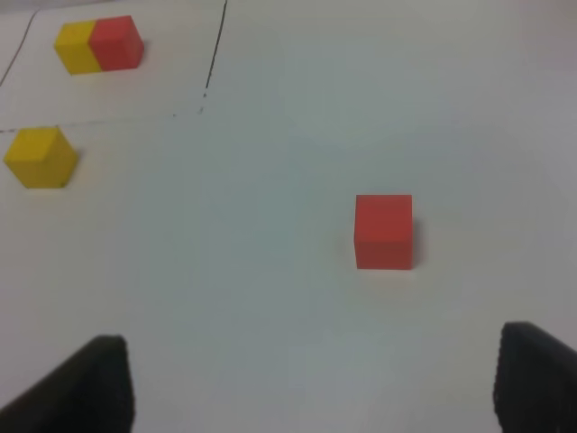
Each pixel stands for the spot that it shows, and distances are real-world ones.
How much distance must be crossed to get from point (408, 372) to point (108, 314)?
0.219 metres

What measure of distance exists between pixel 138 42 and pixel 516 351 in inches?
22.59

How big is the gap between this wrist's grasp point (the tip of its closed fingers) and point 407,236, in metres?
0.265

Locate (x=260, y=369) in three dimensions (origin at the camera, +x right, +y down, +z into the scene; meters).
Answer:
(-0.020, 0.102, 0.368)

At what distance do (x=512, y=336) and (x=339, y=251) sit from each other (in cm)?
30.7

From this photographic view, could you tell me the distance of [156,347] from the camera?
38.8 centimetres

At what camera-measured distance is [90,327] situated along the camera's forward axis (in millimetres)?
405

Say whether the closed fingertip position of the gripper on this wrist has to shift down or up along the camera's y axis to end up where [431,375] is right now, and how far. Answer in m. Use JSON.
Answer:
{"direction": "down", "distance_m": 0.071}

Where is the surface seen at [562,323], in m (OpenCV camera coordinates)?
(0.176, 0.069, 0.361)

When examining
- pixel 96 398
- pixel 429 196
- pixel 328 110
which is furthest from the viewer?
pixel 328 110

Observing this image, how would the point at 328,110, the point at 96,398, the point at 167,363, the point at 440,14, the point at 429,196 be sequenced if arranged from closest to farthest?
1. the point at 96,398
2. the point at 167,363
3. the point at 429,196
4. the point at 328,110
5. the point at 440,14

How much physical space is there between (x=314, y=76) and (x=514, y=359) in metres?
0.474

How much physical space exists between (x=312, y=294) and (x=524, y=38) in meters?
0.347

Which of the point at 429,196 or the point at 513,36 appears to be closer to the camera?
the point at 429,196

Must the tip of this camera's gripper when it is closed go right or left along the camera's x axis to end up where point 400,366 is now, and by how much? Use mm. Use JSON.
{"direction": "right", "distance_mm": 69}

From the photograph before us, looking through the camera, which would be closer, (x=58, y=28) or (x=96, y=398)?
(x=96, y=398)

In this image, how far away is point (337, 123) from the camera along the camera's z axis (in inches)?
19.89

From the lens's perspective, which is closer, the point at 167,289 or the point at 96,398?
the point at 96,398

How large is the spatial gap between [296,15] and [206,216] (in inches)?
11.40

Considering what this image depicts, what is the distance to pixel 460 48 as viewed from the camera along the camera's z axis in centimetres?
54.8

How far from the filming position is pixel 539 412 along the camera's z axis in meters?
0.101

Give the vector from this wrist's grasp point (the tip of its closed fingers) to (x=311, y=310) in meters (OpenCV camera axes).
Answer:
(0.012, 0.036, 0.269)

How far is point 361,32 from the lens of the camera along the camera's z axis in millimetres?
586

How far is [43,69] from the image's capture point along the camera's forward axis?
62.0 centimetres

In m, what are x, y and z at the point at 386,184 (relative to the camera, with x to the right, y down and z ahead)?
(0.079, -0.027, 0.452)

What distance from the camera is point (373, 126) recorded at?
19.54 inches

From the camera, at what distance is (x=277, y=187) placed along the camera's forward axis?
0.466 metres
